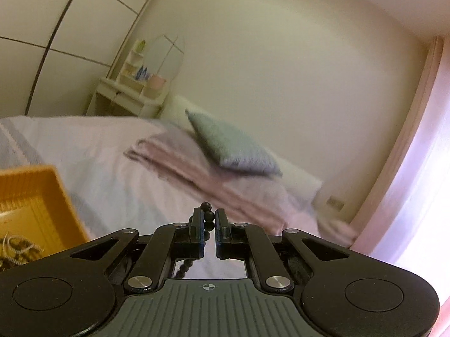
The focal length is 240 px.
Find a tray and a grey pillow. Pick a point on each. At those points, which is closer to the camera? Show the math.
Tray: pixel (26, 202), depth ≈ 37.1 cm
Grey pillow: pixel (234, 151), depth ≈ 95.0 cm
Compare the depths: 37.1 < 95.0
Closer: tray
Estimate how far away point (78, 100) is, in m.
2.00
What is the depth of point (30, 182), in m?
0.38
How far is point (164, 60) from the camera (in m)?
2.13
